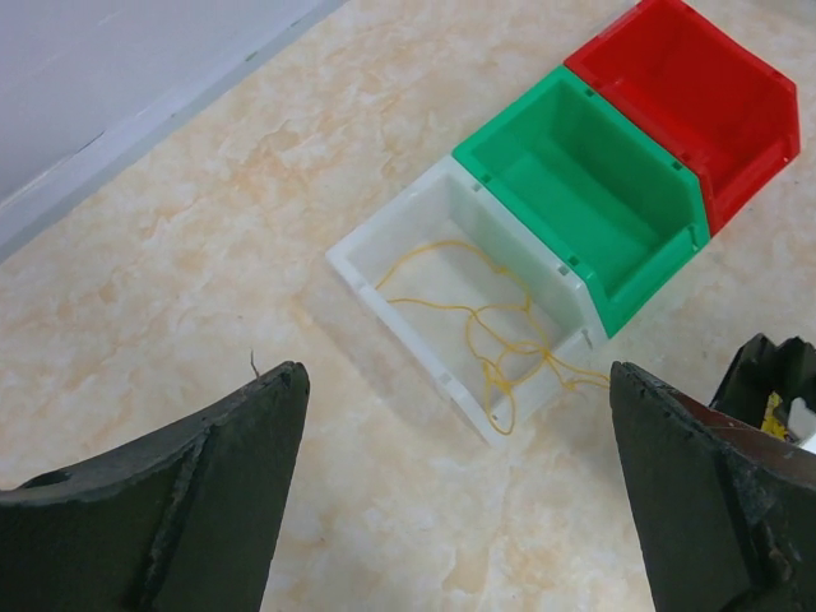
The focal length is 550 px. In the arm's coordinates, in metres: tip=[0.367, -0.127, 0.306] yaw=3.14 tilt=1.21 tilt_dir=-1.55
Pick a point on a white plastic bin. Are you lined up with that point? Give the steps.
White plastic bin: pixel (445, 209)
Spot straight below the gripper: (483, 457)
Gap right in the image ≈ -0.027 m
Gap up in the image ≈ 0.196 m
Image right, in the arm's axes = (cos(yaw), sin(yaw)) = (cos(3.14), sin(3.14)) = (-1.000, 0.002)
Image up, in the arm's axes = (-sin(yaw), cos(yaw)) = (-0.002, -1.000)
Move = gap right × image right + gap up × image up = -0.027 × (-1.000, 0.002) + 0.196 × (-0.002, -1.000) = (0.027, -0.196) m
New position = tip + move = (0.367, -0.127) + (0.027, -0.196) = (0.394, -0.323) m
Distance to move = √(0.027² + (-0.196)²) = 0.198 m
Lined up (within 0.02 m)? 0.198 ≥ 0.02, so no
